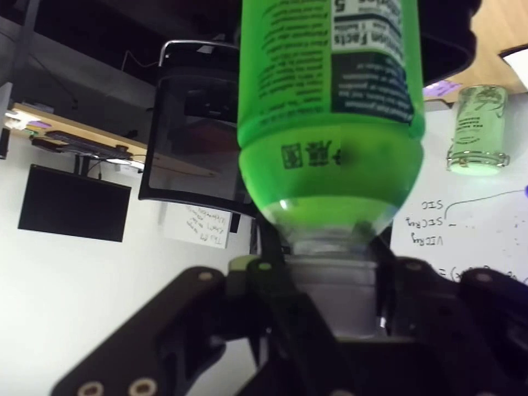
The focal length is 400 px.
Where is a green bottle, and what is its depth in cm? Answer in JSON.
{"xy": [331, 83], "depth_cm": 13.0}
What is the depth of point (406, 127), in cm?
13.3
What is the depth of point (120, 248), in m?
2.929
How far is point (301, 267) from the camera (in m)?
0.137
